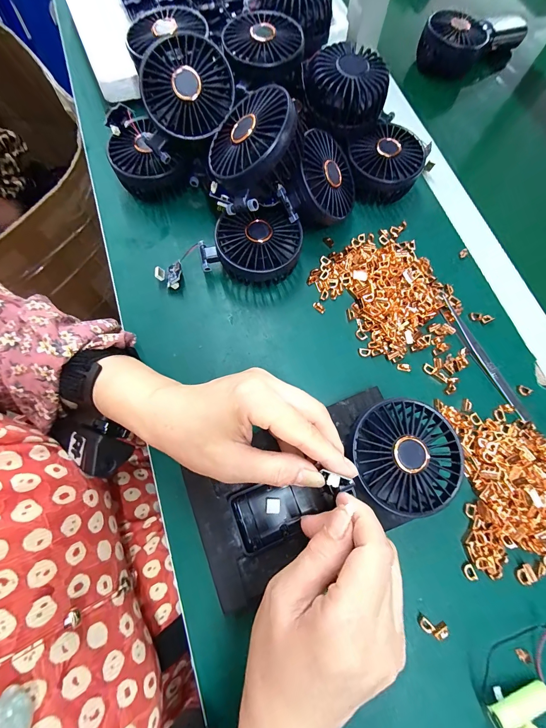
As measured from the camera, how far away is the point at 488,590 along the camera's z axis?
0.253m

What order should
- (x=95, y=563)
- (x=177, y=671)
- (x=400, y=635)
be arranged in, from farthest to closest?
(x=177, y=671)
(x=95, y=563)
(x=400, y=635)

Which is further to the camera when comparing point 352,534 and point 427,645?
point 427,645

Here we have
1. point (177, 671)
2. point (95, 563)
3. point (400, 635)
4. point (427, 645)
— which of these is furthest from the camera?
point (177, 671)

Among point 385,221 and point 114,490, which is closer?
point 114,490

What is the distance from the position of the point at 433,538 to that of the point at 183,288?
1.118 ft

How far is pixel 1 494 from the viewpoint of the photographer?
0.179m

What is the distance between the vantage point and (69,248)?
0.542 meters

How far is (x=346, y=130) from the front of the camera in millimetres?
331

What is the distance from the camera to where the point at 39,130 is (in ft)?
2.982

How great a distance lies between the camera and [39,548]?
184mm

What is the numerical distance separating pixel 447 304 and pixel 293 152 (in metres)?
0.221

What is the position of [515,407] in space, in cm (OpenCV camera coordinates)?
(24.1, 4.3, 29.6)

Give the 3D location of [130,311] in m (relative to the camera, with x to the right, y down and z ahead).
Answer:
(-0.153, -0.057, 0.319)

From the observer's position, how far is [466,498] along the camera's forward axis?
0.889 ft

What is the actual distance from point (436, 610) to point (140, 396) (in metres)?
0.296

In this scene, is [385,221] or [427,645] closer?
[427,645]

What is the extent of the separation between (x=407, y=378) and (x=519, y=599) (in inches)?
8.03

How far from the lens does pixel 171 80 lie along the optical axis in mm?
280

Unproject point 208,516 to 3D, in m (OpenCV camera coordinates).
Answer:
(-0.052, 0.123, 0.241)

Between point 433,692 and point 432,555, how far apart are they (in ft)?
0.311

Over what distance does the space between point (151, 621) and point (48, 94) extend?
1.231 m

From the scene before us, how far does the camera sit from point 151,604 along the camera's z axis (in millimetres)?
265
